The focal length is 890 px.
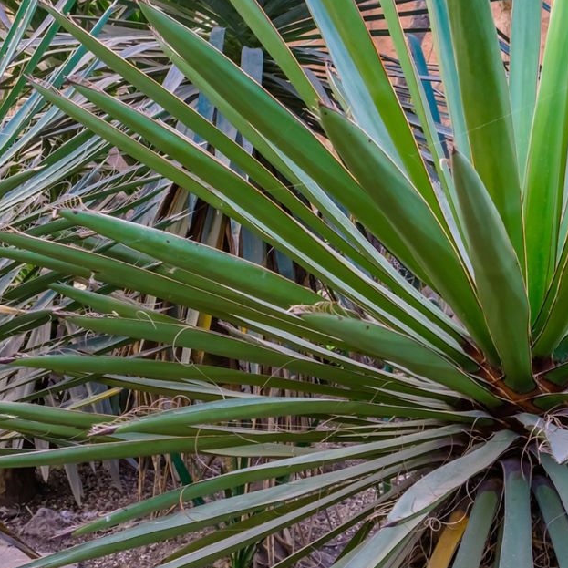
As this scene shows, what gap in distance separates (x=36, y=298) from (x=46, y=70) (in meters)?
1.37

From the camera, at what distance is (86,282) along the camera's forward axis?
73.3 inches

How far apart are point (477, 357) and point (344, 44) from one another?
50cm

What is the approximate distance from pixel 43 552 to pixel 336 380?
2.78m

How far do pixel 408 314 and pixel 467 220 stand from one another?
347 millimetres

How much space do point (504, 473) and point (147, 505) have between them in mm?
523

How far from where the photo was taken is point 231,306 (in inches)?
50.1

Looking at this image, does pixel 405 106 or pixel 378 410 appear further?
pixel 405 106

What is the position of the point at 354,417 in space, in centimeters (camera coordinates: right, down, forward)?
(11, 21, 139)

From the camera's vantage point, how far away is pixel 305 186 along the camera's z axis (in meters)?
1.40

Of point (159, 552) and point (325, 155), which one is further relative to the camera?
point (159, 552)

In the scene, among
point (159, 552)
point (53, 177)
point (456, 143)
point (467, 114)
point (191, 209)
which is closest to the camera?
point (467, 114)

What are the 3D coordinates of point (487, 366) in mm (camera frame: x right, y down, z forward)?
(270, 111, 1190)

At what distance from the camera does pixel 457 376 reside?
108 cm

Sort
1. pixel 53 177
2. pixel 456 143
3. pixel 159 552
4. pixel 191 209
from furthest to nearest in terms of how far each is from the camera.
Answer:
pixel 159 552 > pixel 191 209 > pixel 53 177 > pixel 456 143

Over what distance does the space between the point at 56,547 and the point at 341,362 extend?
9.20ft

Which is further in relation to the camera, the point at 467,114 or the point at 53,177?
the point at 53,177

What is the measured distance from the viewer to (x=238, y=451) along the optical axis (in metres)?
1.37

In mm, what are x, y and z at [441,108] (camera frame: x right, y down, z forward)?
(599, -668, 3419)

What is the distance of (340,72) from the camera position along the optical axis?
143 centimetres

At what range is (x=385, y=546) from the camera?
3.44 feet

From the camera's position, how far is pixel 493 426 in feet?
3.94

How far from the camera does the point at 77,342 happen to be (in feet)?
6.41
